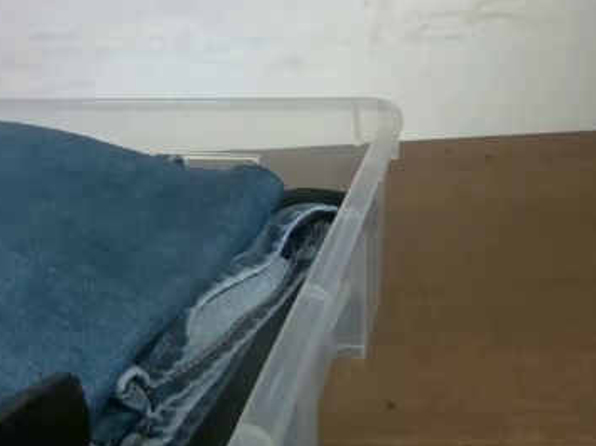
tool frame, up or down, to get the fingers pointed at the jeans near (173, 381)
Down.

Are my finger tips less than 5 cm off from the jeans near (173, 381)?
No.

